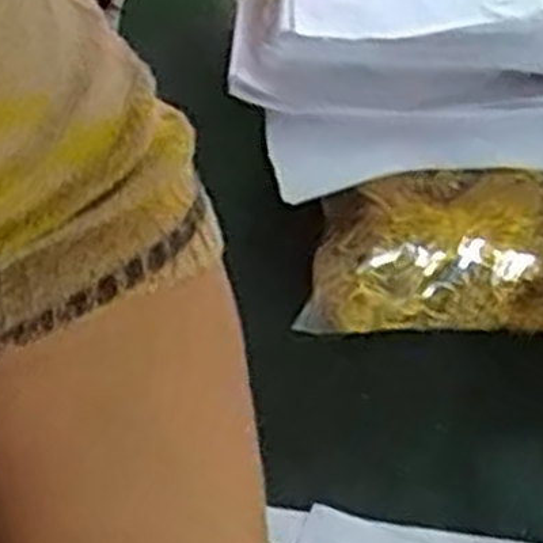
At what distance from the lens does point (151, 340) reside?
0.977 feet

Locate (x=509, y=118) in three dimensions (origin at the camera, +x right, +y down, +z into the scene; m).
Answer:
(0.135, -0.087, 0.607)

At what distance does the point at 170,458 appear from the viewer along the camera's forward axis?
0.955ft

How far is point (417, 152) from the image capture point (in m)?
0.607

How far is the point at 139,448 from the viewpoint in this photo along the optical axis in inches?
11.37

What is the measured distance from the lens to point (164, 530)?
28.7cm

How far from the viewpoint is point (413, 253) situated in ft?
1.947

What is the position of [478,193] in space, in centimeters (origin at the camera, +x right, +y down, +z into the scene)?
(11.7, -4.4, 60.1)

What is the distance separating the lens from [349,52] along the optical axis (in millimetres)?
611

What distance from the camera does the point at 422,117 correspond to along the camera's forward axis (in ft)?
1.987

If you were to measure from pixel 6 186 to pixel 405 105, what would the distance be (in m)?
0.368

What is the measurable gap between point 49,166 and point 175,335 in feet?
0.195

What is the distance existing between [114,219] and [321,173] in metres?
0.324

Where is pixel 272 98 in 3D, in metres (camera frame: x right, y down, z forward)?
(0.000, -0.099, 0.604)

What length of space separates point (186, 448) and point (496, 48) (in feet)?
1.295

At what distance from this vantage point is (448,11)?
2.025ft
